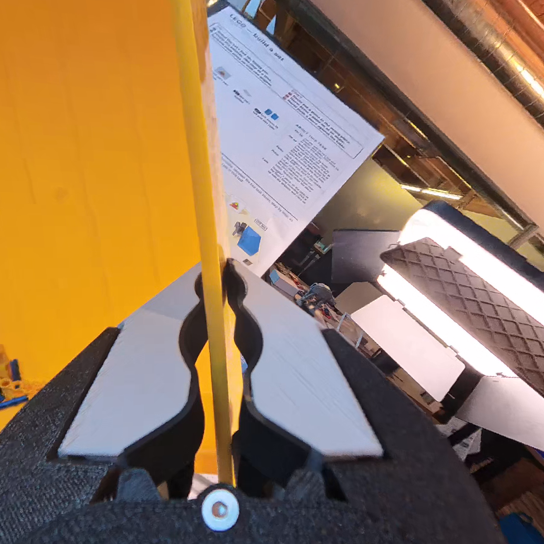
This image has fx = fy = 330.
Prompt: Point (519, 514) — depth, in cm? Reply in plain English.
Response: Point (519, 514) sits 299.9 cm from the camera.

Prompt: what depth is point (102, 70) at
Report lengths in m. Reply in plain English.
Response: In camera coordinates, point (102, 70) has a depth of 0.173 m.

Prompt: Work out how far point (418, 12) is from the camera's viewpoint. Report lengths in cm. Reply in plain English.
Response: Looking through the camera, point (418, 12) is about 334.0 cm away.

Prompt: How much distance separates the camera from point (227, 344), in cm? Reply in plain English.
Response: The z-distance from the camera to point (227, 344) is 12.6 cm.

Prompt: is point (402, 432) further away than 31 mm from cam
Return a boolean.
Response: true

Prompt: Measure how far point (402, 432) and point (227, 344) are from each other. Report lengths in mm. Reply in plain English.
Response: Point (402, 432) and point (227, 344) sit about 71 mm from each other.

